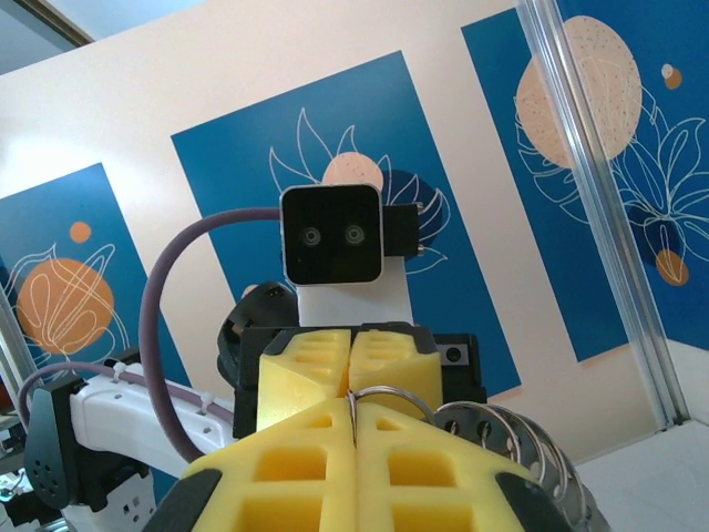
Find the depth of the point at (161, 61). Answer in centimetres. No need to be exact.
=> 71
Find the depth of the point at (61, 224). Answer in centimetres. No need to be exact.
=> 72
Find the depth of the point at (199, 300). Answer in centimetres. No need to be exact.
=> 74
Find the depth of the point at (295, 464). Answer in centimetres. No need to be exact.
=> 7
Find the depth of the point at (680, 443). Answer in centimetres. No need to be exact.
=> 67
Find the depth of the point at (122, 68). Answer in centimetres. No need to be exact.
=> 71
